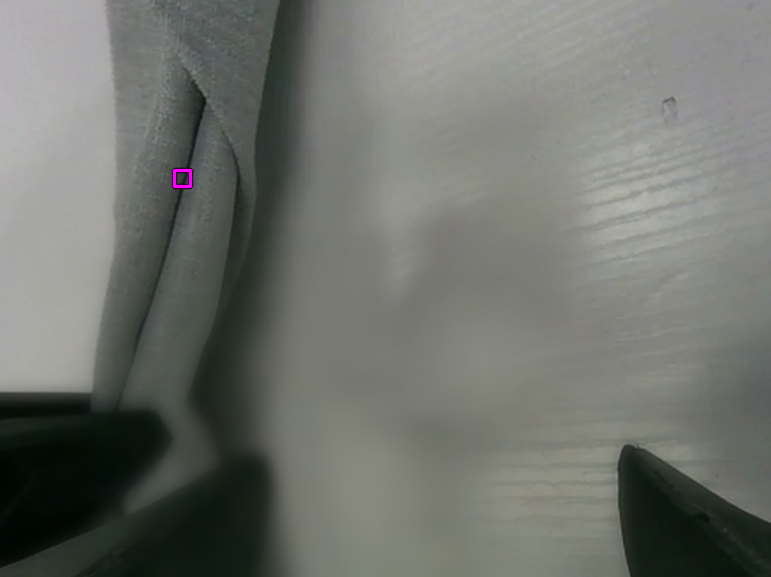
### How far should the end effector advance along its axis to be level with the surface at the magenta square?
approx. 9.3 centimetres

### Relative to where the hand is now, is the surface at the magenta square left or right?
left

